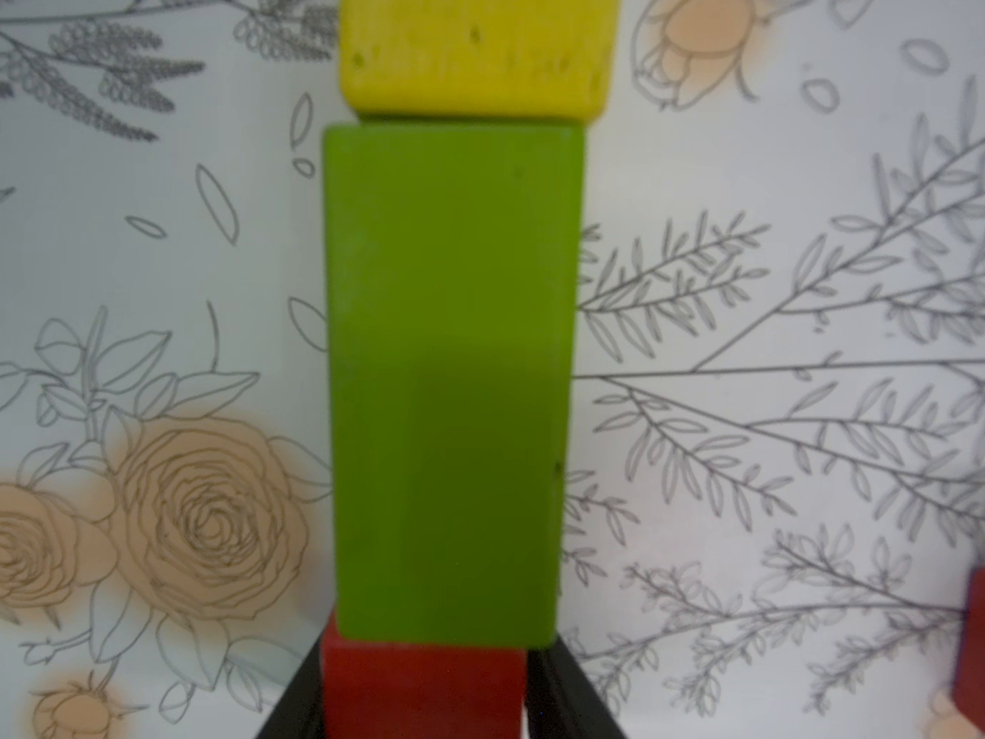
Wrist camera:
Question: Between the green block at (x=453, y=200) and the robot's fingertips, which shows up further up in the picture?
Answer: the green block at (x=453, y=200)

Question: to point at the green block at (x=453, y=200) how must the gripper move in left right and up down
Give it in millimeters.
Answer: right: 3; up: 80

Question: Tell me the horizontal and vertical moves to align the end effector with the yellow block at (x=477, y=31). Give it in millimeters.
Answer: right: 5; up: 95

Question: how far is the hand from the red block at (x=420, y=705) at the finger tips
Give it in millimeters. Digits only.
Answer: 22

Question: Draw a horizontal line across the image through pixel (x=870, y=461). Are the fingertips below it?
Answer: yes

